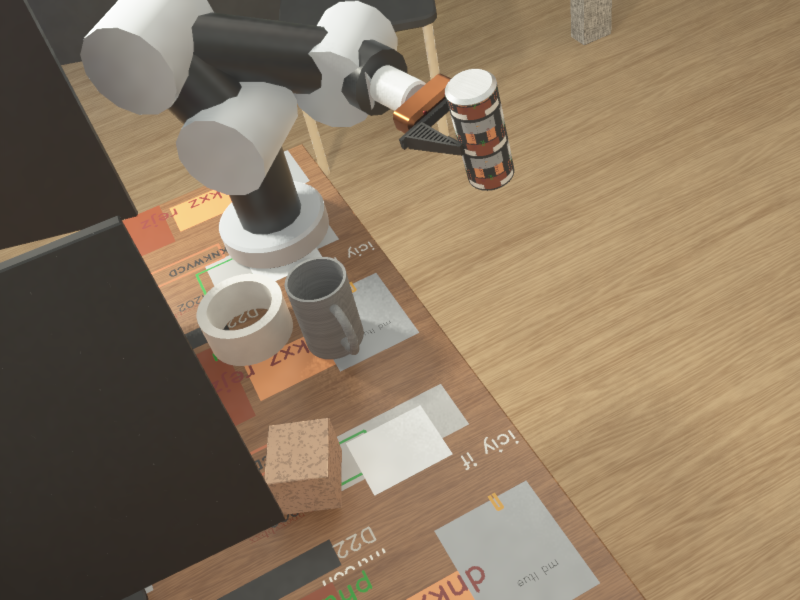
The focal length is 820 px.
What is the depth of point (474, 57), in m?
2.84
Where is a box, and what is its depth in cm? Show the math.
Position in the image: (304, 466)
Opposite edges: (297, 422), (308, 511)
Apparent size = √((308 - 297)² + (511 - 422)²) = 90 px
Actual size ≈ 8.5 cm
Distance = focal length × actual size / apparent size = 820 × 8.5 / 90 = 77.4 cm
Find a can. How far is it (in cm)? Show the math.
Position in the image: (480, 128)
Opposite edges: (467, 70), (492, 190)
Apparent size = √((492 - 467)² + (190 - 70)²) = 123 px
Actual size ≈ 13.7 cm
Distance = focal length × actual size / apparent size = 820 × 13.7 / 123 = 91.3 cm
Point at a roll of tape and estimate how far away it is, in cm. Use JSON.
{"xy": [240, 301], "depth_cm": 97.0}
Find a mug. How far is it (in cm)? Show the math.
Position in the image: (327, 310)
Opposite edges: (309, 259), (339, 357)
Apparent size = √((339 - 309)² + (357 - 259)²) = 102 px
Actual size ≈ 11.3 cm
Distance = focal length × actual size / apparent size = 820 × 11.3 / 102 = 90.8 cm
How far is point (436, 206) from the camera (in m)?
2.33
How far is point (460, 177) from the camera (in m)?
2.41
